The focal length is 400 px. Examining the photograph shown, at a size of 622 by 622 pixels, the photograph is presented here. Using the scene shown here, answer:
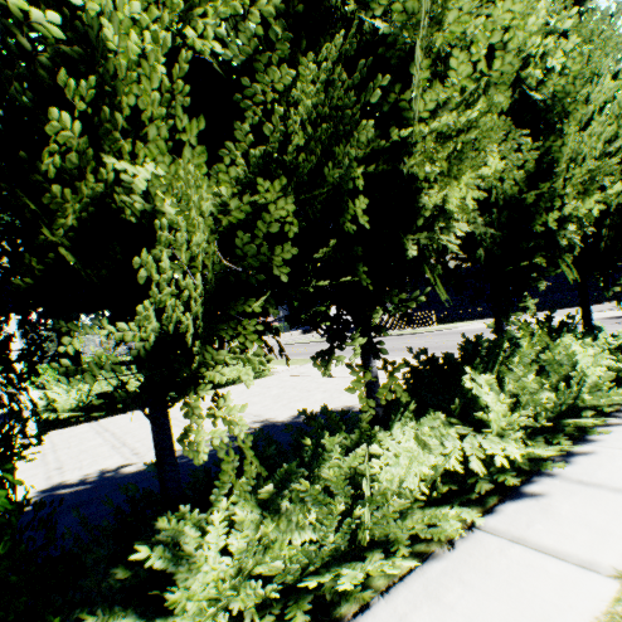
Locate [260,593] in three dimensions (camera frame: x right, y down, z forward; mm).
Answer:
(-302, 1726, 2412)

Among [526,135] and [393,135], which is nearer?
[393,135]

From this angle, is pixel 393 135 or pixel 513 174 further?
pixel 513 174

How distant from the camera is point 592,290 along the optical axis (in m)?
27.4

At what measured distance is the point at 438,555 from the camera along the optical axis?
301 cm

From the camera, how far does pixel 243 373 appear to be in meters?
2.22

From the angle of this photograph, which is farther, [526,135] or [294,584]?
[526,135]

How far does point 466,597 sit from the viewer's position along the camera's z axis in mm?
2528

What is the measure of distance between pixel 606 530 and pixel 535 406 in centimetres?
165

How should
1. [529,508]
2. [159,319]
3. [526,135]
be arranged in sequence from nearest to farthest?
[159,319] → [529,508] → [526,135]

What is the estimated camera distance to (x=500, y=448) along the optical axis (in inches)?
162

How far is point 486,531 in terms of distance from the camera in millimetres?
3190

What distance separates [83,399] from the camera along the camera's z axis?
528 inches

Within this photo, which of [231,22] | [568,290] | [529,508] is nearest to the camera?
[231,22]

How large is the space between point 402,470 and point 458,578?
0.95m

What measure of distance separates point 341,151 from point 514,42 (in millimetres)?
1452

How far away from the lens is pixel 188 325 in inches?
64.1

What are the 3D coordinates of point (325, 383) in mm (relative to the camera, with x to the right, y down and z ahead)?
(514, 2359, 12879)

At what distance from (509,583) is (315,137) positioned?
3.12 meters

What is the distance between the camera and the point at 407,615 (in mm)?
2490

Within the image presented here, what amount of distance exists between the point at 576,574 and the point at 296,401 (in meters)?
8.61

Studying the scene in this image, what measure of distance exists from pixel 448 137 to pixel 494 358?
3.09 meters

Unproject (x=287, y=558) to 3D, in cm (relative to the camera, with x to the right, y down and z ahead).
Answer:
(-15, 166, 264)
